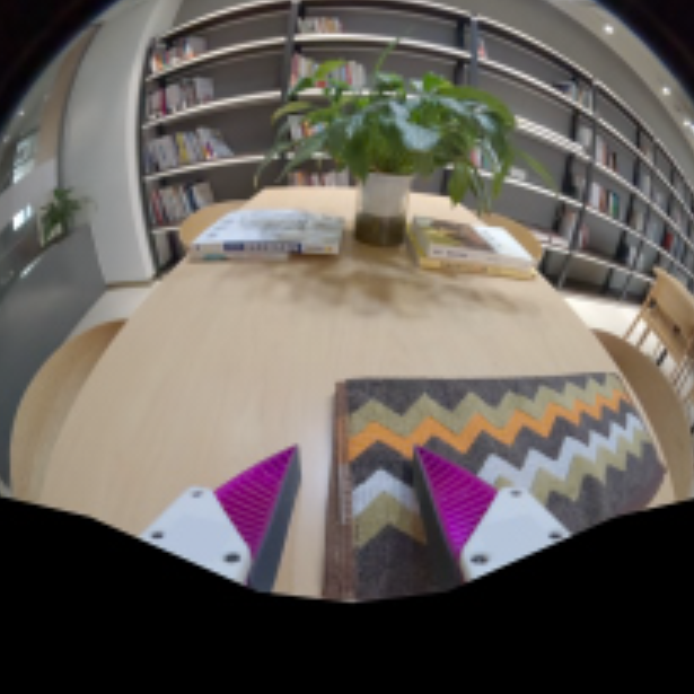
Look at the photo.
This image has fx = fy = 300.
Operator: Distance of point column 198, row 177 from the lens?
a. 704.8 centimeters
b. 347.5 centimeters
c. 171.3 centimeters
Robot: c
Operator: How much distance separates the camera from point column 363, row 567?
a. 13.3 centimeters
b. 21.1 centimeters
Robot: a
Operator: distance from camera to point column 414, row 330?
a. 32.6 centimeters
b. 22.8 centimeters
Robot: a
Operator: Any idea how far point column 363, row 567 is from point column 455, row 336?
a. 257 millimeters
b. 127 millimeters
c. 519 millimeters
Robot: a
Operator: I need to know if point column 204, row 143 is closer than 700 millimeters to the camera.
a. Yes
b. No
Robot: b
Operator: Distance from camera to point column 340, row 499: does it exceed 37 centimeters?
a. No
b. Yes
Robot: a
